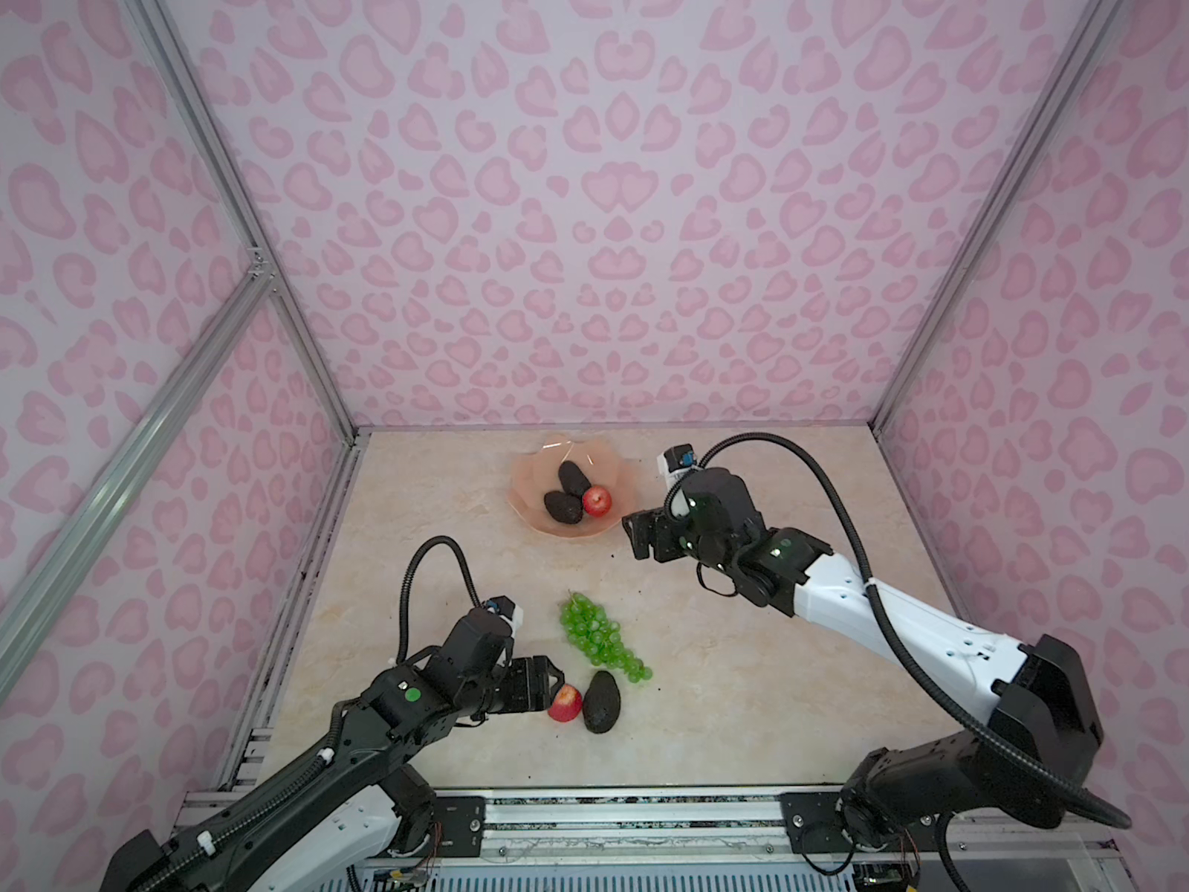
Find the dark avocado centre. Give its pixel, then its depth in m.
(600, 709), 0.800 m
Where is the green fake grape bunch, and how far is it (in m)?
(583, 621), 0.907 m
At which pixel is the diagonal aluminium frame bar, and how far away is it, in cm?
(255, 281), 90.8 cm
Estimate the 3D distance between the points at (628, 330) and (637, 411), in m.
0.215
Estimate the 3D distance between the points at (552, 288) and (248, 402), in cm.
56.0
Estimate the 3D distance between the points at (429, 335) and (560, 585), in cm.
54.6
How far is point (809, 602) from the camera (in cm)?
54.3
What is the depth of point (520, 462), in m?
1.152
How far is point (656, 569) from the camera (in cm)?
100.7
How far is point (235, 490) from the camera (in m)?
0.903
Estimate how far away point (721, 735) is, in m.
0.828
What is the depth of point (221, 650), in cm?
86.4
